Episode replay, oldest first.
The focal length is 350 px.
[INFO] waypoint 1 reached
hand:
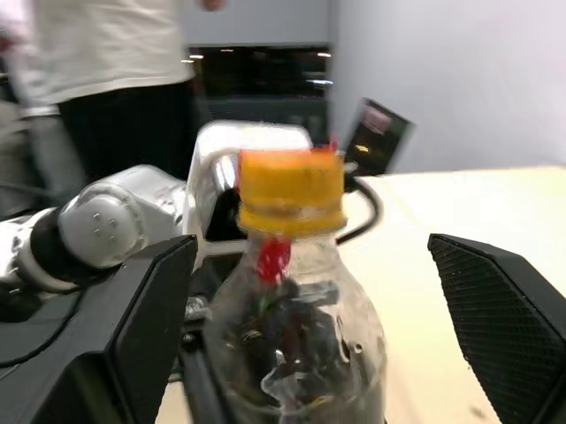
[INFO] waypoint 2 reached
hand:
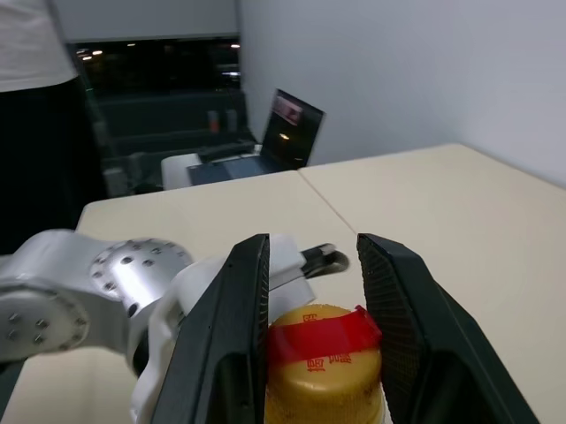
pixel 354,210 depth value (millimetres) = 527
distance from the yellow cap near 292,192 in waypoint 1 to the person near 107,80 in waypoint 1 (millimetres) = 935
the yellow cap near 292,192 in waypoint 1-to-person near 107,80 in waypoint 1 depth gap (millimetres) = 767
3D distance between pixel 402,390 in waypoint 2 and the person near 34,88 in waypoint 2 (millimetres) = 905
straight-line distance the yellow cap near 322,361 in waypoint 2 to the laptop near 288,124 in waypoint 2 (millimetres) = 900
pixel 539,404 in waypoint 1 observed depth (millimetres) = 62
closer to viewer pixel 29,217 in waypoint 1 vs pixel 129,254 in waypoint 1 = pixel 129,254 in waypoint 1
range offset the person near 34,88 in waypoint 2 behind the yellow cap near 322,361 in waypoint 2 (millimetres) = 653
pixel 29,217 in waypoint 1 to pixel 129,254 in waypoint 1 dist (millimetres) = 118
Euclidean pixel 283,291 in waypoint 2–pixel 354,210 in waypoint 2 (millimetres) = 416
